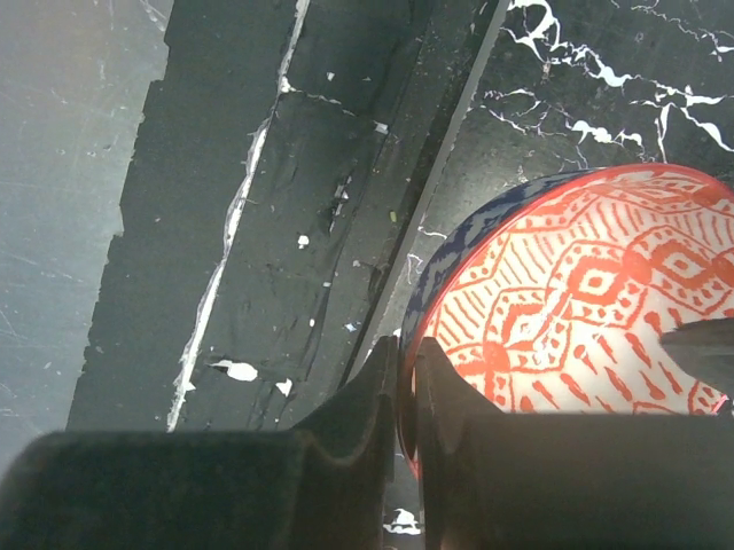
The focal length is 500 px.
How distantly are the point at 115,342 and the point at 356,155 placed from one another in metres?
0.170

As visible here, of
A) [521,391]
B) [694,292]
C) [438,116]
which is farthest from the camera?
[438,116]

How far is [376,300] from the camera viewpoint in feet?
1.029

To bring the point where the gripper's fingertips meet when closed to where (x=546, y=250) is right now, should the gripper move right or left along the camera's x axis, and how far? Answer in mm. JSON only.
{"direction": "right", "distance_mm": 54}

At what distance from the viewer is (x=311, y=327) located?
31.3 cm

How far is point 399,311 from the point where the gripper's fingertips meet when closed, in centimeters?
16.8

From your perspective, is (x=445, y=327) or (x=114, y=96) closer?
(x=445, y=327)

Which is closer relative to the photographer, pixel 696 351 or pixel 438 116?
pixel 696 351

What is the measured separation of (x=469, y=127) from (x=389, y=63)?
0.189ft

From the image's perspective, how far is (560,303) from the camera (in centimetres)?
17.2

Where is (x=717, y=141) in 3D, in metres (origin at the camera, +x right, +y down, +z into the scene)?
(0.239, -0.091, 0.316)

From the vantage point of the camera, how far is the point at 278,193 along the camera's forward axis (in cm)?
28.0

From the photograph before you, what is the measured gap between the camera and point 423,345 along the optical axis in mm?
125

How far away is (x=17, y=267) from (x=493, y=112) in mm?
266

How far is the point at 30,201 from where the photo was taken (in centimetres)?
25.8

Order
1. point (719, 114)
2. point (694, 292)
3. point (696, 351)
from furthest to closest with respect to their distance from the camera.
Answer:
point (719, 114) > point (694, 292) > point (696, 351)

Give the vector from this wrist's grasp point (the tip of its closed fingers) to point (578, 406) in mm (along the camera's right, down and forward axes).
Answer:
(71, 29, 25)

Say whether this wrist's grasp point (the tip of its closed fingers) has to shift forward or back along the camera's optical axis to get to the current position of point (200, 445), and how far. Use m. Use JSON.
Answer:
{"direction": "back", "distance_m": 0.115}

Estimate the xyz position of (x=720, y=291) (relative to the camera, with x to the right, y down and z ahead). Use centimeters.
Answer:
(11.1, 0.5, 14.5)

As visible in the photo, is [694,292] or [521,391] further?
[521,391]

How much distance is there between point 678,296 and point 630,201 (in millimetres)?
38

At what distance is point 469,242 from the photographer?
0.407 feet

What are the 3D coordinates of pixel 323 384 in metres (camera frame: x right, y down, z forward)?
(-0.027, 0.072, 0.329)

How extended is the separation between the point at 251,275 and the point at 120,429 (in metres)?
0.123

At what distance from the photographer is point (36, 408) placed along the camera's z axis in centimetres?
29.4

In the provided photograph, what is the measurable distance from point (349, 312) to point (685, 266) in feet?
0.658

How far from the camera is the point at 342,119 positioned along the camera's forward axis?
0.897ft
